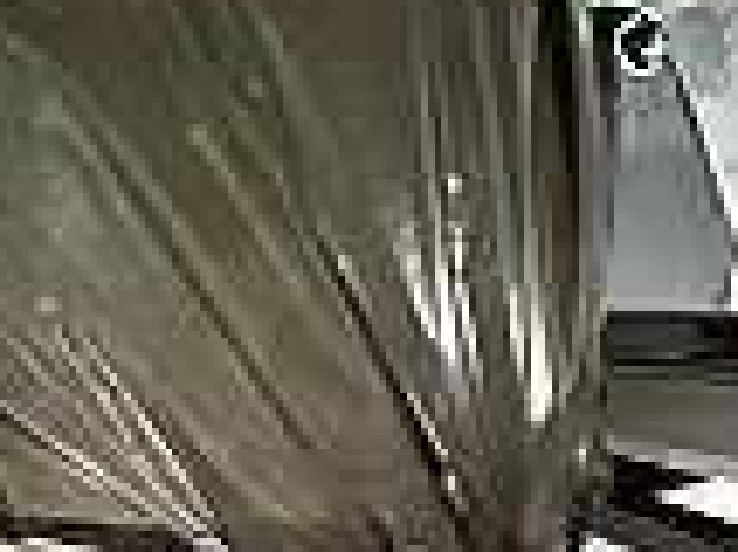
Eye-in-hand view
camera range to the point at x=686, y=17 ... 108.6 cm
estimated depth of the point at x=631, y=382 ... 24.0 cm
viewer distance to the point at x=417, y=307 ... 13.5 cm
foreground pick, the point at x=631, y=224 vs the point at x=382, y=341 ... The point at x=382, y=341
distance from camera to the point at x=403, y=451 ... 13.4 cm
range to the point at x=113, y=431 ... 14.8 cm
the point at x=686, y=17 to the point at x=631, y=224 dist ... 67.8 cm
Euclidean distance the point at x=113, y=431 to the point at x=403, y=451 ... 7.1 cm
